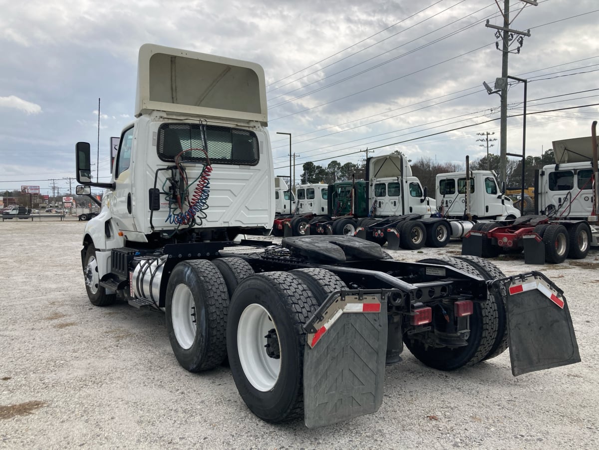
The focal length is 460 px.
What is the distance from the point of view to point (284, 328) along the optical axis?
9.52 feet

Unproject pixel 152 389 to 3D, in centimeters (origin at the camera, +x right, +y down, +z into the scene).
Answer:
(-120, 135, 377)

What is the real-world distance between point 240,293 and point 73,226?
36877mm

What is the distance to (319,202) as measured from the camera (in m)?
24.0

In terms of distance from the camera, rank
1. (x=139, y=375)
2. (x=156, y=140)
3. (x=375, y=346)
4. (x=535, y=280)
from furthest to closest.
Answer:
(x=156, y=140) → (x=139, y=375) → (x=535, y=280) → (x=375, y=346)

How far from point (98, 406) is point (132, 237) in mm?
2898

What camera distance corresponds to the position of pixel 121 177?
600 cm

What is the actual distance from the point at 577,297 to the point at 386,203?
11.8 metres

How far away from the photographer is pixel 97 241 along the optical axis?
6.54m

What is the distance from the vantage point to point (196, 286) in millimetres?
4090

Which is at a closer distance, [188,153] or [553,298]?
[553,298]

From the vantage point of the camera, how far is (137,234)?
572 cm

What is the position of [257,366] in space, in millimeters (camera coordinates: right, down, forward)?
(-310, 1051, 3412)

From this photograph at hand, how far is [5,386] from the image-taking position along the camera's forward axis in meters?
3.85

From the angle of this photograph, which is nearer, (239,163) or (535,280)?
(535,280)

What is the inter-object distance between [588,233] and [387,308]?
12293mm

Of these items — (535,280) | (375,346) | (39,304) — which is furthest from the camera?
(39,304)

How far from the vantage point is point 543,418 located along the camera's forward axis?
3176 millimetres

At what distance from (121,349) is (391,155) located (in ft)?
50.0

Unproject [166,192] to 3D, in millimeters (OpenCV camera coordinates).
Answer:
(-1582, -384, 5484)

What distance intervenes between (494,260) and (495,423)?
34.1ft

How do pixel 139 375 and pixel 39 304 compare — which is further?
pixel 39 304

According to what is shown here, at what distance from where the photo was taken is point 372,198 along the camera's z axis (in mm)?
19391
